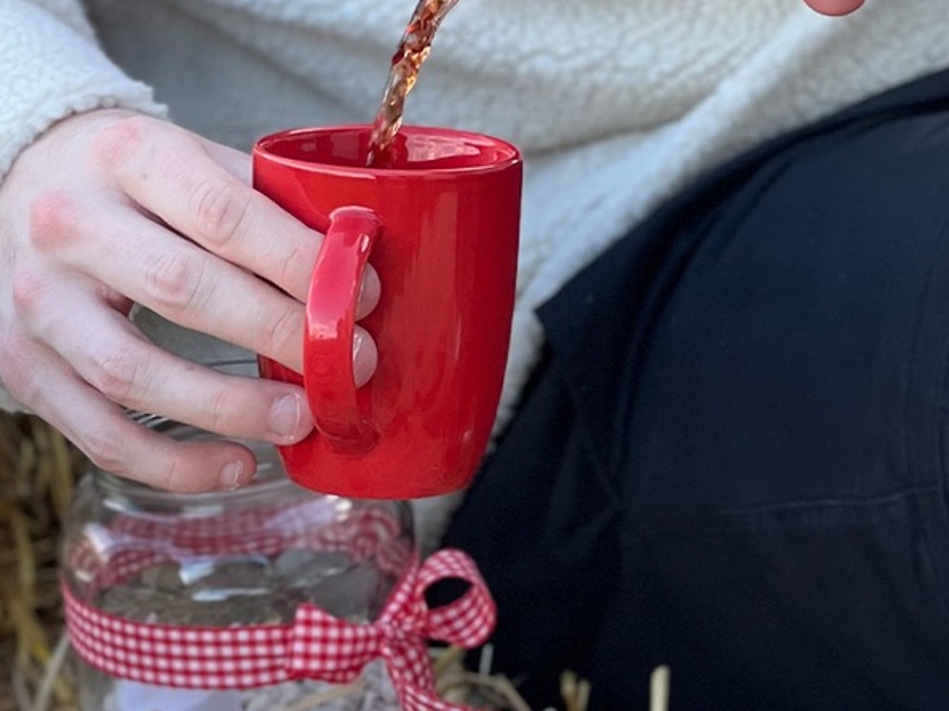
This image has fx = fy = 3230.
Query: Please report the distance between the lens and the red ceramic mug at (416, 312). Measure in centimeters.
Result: 90.1 centimeters
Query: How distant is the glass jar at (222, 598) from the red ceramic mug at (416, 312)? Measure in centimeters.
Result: 19.0 centimeters
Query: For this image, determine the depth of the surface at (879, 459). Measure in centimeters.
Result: 103.1 centimeters
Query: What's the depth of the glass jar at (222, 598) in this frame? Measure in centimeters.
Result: 105.7 centimeters
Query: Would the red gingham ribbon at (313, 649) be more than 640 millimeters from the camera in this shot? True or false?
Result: true
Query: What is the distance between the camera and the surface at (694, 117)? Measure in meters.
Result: 1.129 meters
